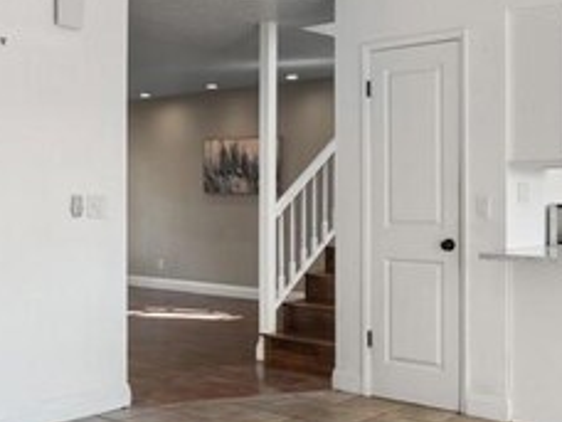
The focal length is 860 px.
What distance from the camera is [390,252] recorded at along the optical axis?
4.91 metres

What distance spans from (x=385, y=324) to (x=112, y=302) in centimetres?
154

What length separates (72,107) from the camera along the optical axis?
4.60 m

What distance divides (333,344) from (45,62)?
255cm

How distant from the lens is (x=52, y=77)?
452cm

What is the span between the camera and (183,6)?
580cm

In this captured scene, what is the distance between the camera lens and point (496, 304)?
4.49 meters

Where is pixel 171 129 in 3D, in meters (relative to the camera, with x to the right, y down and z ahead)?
(-1.30, -0.99, 10.50)

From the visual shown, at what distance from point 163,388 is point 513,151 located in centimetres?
254

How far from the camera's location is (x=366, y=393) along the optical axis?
5034 mm

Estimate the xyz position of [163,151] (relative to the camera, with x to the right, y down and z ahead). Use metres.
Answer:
(-1.40, -0.72, 10.60)

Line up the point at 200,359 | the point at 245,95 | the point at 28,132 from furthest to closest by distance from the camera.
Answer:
the point at 245,95 → the point at 200,359 → the point at 28,132

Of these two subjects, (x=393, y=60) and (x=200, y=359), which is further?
(x=200, y=359)

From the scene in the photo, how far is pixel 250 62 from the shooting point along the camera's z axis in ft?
26.5

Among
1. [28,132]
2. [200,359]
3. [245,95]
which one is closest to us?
[28,132]

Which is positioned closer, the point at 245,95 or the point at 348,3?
the point at 348,3

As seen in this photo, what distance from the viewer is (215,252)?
392 inches

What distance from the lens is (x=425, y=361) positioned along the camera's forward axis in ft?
15.7

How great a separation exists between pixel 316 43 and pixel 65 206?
3360mm

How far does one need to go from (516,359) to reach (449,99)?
1428 mm

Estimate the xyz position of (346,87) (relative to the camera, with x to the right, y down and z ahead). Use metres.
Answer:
(0.40, -0.74, 5.12)

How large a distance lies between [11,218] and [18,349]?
654 mm

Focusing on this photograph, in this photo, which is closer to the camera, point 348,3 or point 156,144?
point 348,3
